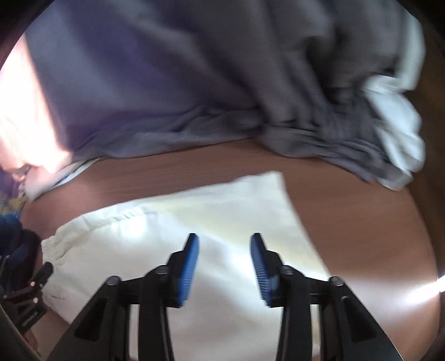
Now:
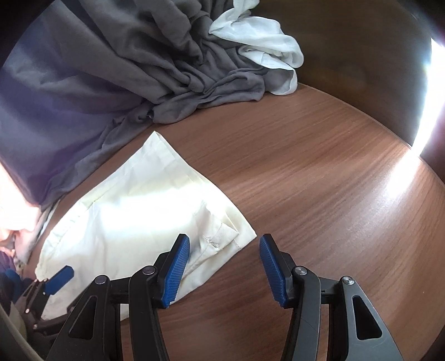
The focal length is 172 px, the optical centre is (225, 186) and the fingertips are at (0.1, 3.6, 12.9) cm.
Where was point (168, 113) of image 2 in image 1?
[282, 142]
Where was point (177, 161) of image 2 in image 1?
[297, 232]
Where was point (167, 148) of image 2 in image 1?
[289, 206]
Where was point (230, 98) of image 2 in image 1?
[348, 166]
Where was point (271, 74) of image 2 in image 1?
[393, 168]
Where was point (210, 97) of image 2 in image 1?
[331, 152]
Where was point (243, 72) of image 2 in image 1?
[373, 150]
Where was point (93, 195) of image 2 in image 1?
[162, 202]
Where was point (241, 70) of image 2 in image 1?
[371, 146]
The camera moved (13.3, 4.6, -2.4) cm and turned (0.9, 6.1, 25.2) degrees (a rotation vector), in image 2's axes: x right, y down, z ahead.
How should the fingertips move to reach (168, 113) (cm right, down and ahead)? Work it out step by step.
Match in image 1: (282, 142)
Lens distortion: too large to triangulate
Depth by eye ≈ 28.9 cm
Right of the camera ≈ -10.7 cm
Down from the camera ≈ -13.9 cm
Offset = (right, down, depth) - fingertips = (-10.7, -13.9, 28.9) - (0.1, 3.6, 12.9) = (-10.8, -17.5, 16.0) cm
Would the fingertips close on that exact spot? no
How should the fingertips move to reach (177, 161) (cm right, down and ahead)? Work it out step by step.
Match in image 1: (297, 232)
Lens distortion: too large to triangulate
Depth by eye ≈ 19.7 cm
Right of the camera ≈ -5.7 cm
Down from the camera ≈ -3.0 cm
Offset = (right, down, depth) - fingertips = (-5.7, -3.0, 19.7) - (0.1, 3.6, 12.9) = (-5.8, -6.6, 6.8) cm
Would the fingertips close on that exact spot? no
